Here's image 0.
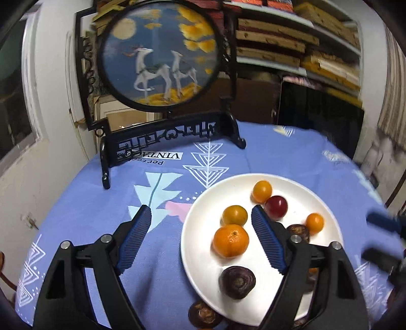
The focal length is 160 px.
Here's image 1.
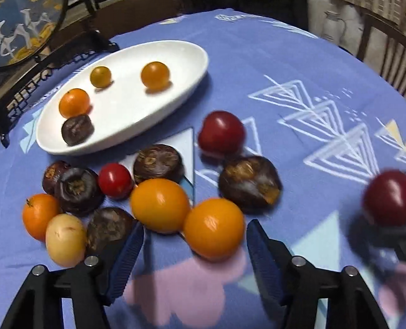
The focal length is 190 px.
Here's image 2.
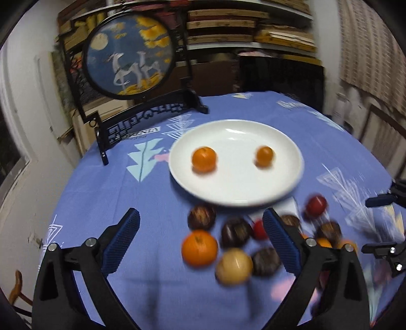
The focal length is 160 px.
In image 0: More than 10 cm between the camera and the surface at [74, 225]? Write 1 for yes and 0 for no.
1
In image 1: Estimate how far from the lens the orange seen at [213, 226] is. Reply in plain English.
The z-distance from the camera to the orange seen at [213, 226] is 9.8 cm.
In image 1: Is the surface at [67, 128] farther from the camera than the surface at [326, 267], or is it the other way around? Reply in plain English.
Depth comparison of the surface at [67, 128] and the surface at [326, 267]: the farther is the surface at [67, 128].
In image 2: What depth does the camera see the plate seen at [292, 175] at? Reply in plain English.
The estimated depth of the plate seen at [292, 175] from the camera is 23.5 cm.
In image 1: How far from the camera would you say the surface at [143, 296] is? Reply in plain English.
The image puts the surface at [143, 296] at a depth of 10.2 cm.
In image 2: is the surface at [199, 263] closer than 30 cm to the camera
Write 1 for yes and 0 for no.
1
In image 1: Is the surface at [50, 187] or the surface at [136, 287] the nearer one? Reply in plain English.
Checking the surface at [50, 187] against the surface at [136, 287], the one with less depth is the surface at [136, 287].
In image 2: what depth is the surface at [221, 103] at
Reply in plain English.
The camera sees the surface at [221, 103] at a depth of 59.9 cm.
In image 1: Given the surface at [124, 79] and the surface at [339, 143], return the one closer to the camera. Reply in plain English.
For the surface at [124, 79] versus the surface at [339, 143], closer to the camera is the surface at [339, 143].
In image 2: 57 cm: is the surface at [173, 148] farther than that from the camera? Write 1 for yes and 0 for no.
0
